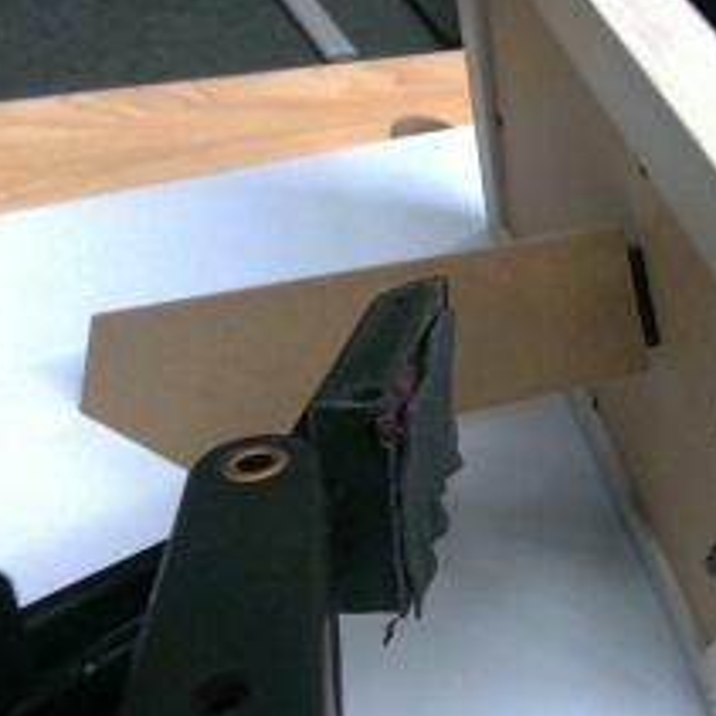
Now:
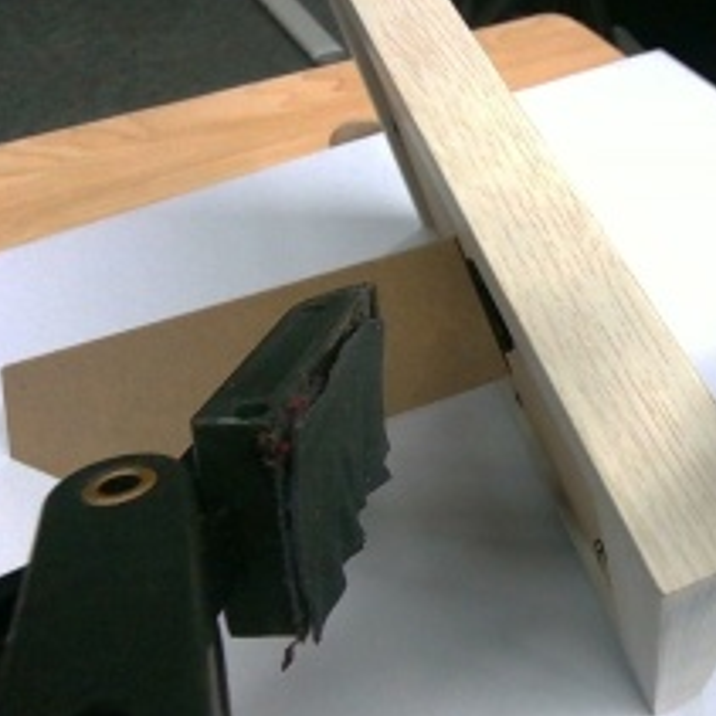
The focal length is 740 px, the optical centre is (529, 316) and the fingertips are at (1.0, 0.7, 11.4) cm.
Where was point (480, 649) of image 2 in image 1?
[554, 650]
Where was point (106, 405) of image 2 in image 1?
[201, 365]
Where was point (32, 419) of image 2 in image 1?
[113, 372]
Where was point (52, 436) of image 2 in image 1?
[132, 392]
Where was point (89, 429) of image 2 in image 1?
[176, 388]
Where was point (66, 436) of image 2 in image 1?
[147, 393]
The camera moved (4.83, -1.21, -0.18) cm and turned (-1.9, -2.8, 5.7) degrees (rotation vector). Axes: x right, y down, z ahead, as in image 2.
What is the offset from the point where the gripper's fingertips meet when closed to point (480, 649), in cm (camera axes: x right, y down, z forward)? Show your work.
Match in image 1: (554, 650)
Lens distortion: small
With the camera's turn undone = (554, 650) rotated by (1.9, 2.8, -5.7) degrees = (621, 616)
Parallax in x = 621 - 480 = 141 px
Pixels from centre = 621 - 529 = 92 px
Depth = (focal length × move right - pixels from centre × move ahead) / parallax = (740 × 4.83 - 92 × (-0.18)) / 141 = (3574.2 - (-16.56)) / 141 = 3590.76 / 141 = 25.5 cm
Right of the camera = (x - centre x) × depth / focal length = (480 - 529) × 25.5 / 740 = -1.7 cm
Down from the camera = (y - centre y) × depth / focal length = (649 - 316) × 25.5 / 740 = 11.5 cm
From the fingertips = (right, down, depth) - fingertips = (-1.7, 11.5, 25.5) - (1.0, 0.7, 11.4) = (-2.7, 10.8, 14.1) cm
Would closing now pinch that exact spot? no
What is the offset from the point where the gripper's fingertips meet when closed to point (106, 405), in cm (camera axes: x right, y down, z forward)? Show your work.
Match in image 1: (201, 365)
Lens distortion: small
With the camera's turn undone = (201, 365) rotated by (1.9, 2.8, -5.7) degrees = (249, 370)
Parallax in x = 249 - 106 = 143 px
Pixels from centre = 249 - 529 = -280 px
Depth = (focal length × move right - pixels from centre × move ahead) / parallax = (740 × 4.83 - (-280) × (-0.18)) / 143 = (3574.2 - 50.4) / 143 = 3523.8 / 143 = 24.6 cm
Right of the camera = (x - centre x) × depth / focal length = (106 - 529) × 24.6 / 740 = -14.1 cm
Down from the camera = (y - centre y) × depth / focal length = (405 - 316) × 24.6 / 740 = 3.0 cm
From the fingertips = (right, down, depth) - fingertips = (-14.1, 3.0, 24.6) - (1.0, 0.7, 11.4) = (-15.1, 2.3, 13.2) cm
Would closing now pinch that exact spot? no
